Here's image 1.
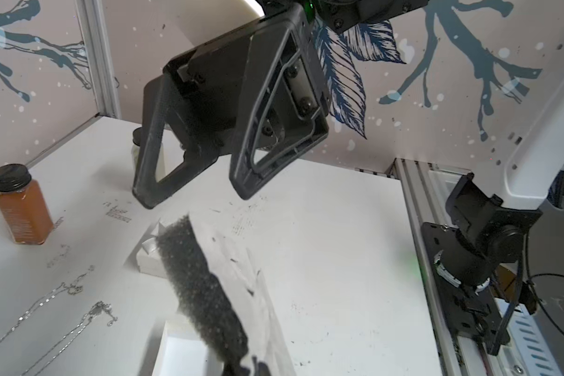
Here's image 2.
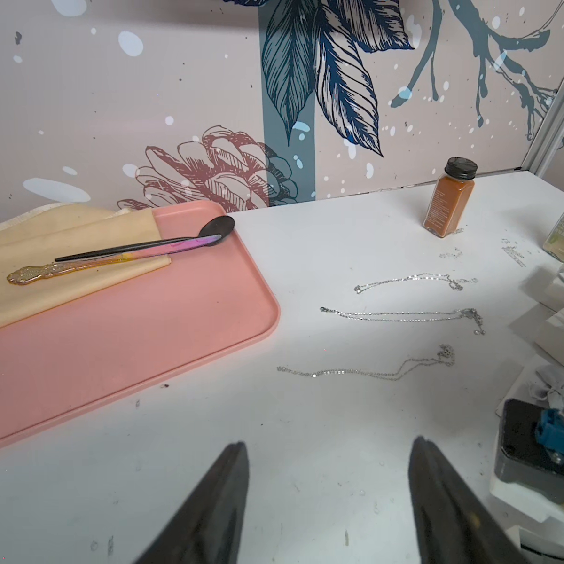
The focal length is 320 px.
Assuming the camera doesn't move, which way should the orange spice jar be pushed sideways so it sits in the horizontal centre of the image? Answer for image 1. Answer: right
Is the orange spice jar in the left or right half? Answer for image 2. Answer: right
